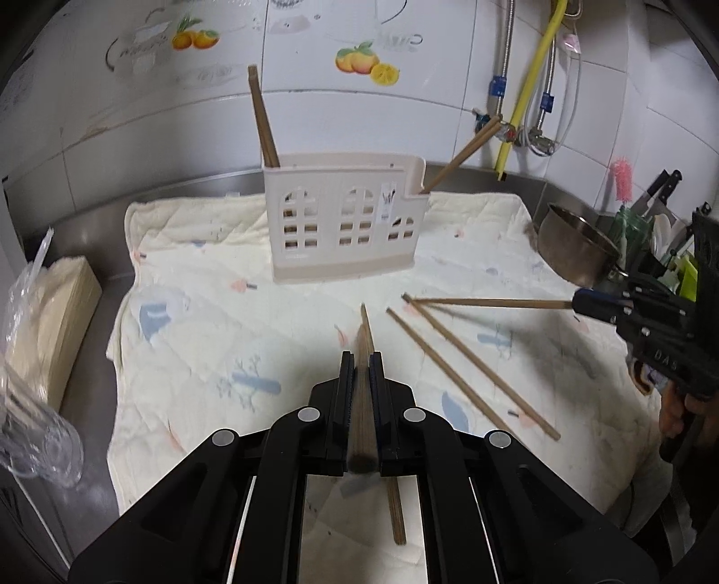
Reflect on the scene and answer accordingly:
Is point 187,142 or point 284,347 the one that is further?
point 187,142

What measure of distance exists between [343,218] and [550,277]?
1.209 ft

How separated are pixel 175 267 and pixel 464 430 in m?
0.382

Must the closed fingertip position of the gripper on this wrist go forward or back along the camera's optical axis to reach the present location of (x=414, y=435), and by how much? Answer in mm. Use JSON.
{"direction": "back", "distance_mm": 58}

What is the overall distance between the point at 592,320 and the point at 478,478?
1.382ft

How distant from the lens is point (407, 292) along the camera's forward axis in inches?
13.22

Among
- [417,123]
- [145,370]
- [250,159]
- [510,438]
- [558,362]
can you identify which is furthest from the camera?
[417,123]

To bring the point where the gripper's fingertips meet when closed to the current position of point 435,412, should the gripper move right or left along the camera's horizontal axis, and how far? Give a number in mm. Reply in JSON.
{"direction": "right", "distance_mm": 63}

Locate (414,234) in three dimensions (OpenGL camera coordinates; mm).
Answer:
(67, 72, -347)

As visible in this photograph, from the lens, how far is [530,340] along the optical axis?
288mm

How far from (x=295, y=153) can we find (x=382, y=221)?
0.130m

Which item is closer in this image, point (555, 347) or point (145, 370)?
point (145, 370)

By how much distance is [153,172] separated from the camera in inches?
11.02

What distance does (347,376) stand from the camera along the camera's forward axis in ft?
0.335

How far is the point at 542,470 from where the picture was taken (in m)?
0.048

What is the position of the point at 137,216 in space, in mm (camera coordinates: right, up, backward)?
(-295, 97, -264)

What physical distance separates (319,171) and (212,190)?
0.559ft

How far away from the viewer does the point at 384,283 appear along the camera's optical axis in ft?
1.136

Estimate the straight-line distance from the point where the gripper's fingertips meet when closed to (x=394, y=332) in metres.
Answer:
0.159

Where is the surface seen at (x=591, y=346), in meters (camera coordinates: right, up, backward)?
(0.318, -0.077, -0.282)

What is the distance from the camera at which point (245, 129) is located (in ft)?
0.995

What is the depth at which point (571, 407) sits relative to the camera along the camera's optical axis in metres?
0.214

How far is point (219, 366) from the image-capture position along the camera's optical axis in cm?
22.8

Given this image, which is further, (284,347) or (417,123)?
(417,123)

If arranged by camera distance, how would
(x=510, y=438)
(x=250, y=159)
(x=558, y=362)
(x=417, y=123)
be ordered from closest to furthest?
(x=510, y=438) → (x=558, y=362) → (x=250, y=159) → (x=417, y=123)

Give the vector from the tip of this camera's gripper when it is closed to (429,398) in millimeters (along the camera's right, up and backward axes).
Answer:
(60, -61, -98)

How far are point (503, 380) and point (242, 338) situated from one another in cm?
26.8
